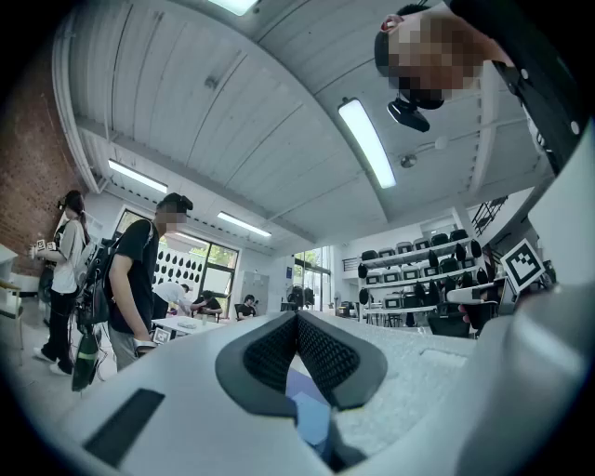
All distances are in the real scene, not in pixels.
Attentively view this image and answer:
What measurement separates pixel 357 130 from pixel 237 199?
2.213m

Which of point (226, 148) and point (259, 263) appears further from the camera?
point (259, 263)

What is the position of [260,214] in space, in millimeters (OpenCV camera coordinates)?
(-754, -509, 2805)

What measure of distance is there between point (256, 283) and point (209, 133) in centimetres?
382.8

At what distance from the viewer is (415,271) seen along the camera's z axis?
1.957 metres

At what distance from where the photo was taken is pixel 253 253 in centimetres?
479.3

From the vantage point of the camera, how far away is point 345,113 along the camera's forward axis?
37.01 inches

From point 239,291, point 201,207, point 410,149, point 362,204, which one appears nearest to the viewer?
point 410,149

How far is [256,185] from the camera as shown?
90.50 inches

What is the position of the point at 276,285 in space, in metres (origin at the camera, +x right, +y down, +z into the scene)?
(-0.795, 1.769, 5.134)

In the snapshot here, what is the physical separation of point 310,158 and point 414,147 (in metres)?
1.404

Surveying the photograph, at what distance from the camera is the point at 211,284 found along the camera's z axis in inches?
147.98

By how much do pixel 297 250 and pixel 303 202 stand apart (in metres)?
2.215

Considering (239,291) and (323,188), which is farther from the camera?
(239,291)

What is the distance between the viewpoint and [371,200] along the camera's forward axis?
2.413 m

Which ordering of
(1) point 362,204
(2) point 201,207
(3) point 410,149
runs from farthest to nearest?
1. (2) point 201,207
2. (1) point 362,204
3. (3) point 410,149

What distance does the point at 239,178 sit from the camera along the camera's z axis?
216.9 cm

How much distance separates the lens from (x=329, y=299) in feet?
22.391

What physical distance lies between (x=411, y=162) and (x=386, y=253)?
1.740m

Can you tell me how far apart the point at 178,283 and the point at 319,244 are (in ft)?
13.483

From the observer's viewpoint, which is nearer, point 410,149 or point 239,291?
point 410,149

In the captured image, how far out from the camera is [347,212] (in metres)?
2.851

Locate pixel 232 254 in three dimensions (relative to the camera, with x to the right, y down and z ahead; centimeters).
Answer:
(-218.3, 51.3, 449.2)
